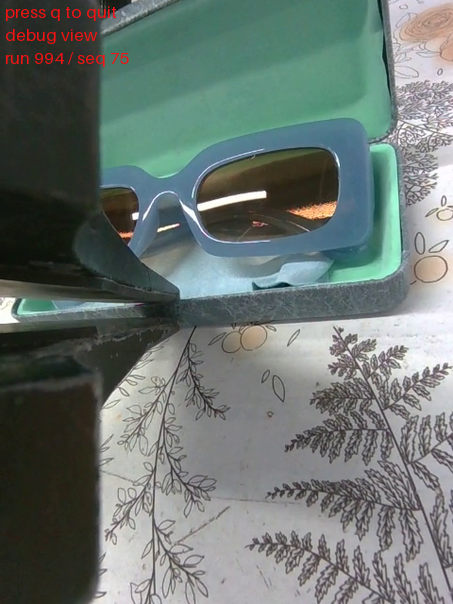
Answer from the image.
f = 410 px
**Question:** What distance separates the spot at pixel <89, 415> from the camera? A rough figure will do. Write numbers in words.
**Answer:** thirty-two millimetres

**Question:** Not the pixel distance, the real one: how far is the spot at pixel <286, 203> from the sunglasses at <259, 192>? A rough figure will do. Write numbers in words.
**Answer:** eleven millimetres

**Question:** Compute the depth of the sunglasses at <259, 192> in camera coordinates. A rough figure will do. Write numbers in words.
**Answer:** one hundred forty millimetres

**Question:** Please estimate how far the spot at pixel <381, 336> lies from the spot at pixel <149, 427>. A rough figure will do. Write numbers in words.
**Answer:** seventy-eight millimetres

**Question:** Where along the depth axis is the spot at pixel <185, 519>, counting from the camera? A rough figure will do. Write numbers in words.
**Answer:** one hundred eight millimetres

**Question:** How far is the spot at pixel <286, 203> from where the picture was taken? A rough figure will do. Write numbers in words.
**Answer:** one hundred thirty-six millimetres

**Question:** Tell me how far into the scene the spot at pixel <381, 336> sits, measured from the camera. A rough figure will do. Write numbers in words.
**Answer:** one hundred twenty millimetres

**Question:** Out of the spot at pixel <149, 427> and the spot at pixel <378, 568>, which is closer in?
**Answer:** the spot at pixel <378, 568>

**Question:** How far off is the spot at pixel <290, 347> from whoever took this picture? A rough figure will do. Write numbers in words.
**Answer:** one hundred thirty millimetres

